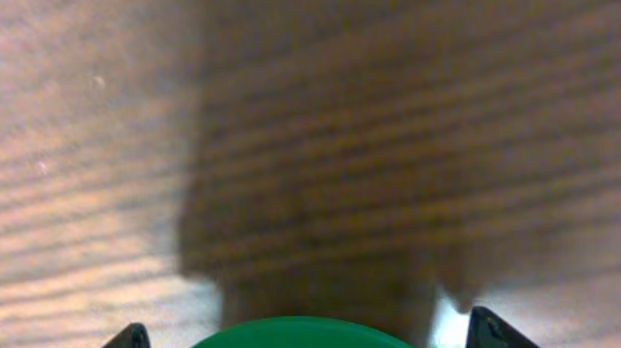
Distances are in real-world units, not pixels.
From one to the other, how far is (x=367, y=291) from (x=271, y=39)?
0.062 metres

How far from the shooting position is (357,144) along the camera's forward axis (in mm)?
96

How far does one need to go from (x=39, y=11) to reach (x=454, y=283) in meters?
0.114

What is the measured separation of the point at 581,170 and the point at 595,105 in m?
0.013

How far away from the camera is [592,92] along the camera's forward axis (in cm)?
8.7

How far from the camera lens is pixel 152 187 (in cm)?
10.5

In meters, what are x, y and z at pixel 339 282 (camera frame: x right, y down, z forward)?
(0.007, 0.027, 0.104)

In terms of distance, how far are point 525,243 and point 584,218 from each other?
1.3 centimetres

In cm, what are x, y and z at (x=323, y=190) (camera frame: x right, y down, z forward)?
(0.3, 0.4, 9.9)

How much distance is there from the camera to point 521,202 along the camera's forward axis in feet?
0.309

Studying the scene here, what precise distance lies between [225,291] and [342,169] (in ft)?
0.146

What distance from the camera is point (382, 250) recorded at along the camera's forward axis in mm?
101

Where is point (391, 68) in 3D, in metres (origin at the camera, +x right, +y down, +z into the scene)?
(0.017, -0.022, 0.091)

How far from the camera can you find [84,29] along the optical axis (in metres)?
0.097

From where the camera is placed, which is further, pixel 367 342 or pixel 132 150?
pixel 132 150

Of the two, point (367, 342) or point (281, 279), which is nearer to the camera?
point (367, 342)

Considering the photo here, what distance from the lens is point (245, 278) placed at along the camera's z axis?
108 mm

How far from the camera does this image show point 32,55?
0.101 meters

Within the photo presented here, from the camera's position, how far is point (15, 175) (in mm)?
109

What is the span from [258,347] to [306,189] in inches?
1.47

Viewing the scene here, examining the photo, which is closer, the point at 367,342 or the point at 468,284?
the point at 367,342
